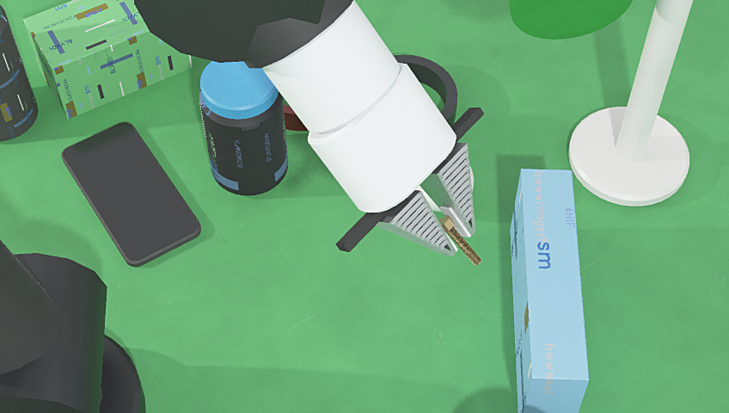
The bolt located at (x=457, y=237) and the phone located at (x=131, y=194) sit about 15.3 inches from each other.
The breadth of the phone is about 2.8 inches.
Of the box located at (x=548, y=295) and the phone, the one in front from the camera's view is the box.
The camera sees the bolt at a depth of 29.9 inches.
